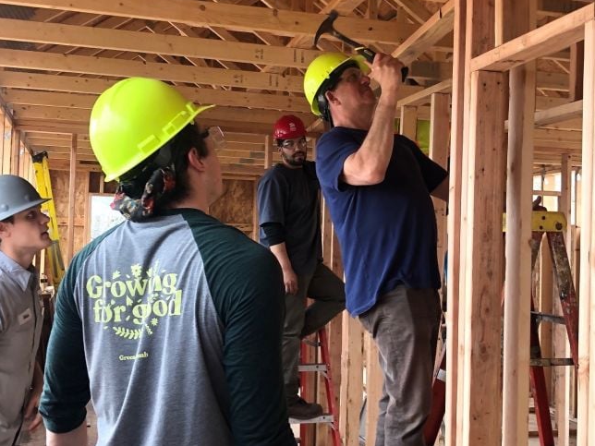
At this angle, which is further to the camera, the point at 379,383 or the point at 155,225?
the point at 379,383

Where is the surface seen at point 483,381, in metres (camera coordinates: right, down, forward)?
(0.68, 0.58, 2.52)

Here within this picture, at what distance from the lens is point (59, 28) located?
4265 mm

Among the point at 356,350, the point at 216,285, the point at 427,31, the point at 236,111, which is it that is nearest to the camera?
the point at 216,285

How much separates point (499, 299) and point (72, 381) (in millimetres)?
1589

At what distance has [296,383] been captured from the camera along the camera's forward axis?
3.95 m

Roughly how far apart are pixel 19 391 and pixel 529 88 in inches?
89.2

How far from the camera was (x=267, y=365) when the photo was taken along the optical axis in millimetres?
1240

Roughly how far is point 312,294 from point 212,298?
289 cm

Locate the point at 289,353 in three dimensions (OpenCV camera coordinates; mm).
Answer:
(-43, 723, 3865)

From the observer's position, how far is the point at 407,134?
4.66 m

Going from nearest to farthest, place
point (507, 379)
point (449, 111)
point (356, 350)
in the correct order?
point (507, 379), point (449, 111), point (356, 350)

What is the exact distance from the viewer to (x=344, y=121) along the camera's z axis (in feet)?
8.62

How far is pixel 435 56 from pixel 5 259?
3.71 meters

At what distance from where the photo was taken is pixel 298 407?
401 cm

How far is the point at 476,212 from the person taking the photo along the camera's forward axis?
2.52 metres

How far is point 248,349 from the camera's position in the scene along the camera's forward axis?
1228 mm

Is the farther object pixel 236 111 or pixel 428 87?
pixel 236 111

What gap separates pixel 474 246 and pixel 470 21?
84cm

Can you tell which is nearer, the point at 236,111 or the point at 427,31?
the point at 427,31

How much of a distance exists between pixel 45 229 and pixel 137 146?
6.10 feet

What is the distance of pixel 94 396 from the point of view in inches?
54.6

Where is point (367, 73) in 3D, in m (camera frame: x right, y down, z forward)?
(0.28, -0.61, 2.82)
